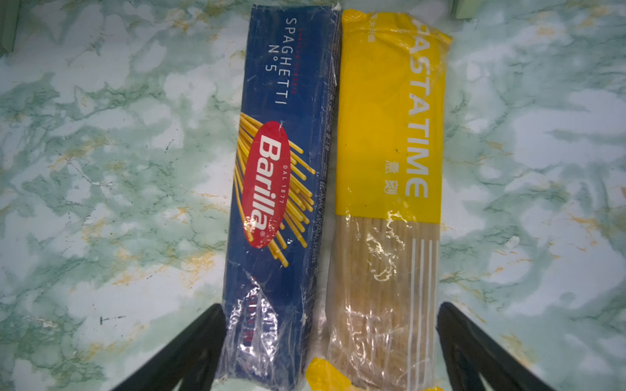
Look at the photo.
Estimate depth: the dark blue Barilla box near (281, 169). Spell it out.
Fifteen centimetres.
Estimate the true distance between point (235, 128) and the dark blue Barilla box near (281, 169). Spell it out.
Nine centimetres.
Using depth, how far is the worktop near (118, 169) from the yellow bag near (390, 118)? Spell it out.
Twenty-seven centimetres.
how far apart point (356, 137) and point (391, 253)
Spell it out.
Eight centimetres.
Relative to the camera, is the worktop near (118, 169) farther off than the yellow bag near (390, 118)? Return a boolean.
True
depth of point (499, 140)
Spell it out.
Seventeen centimetres.
Which has more distance from the camera: point (207, 378) or point (356, 137)?
Point (356, 137).
How far from point (325, 243) is point (499, 140)? Spell it out.
Sixteen centimetres.
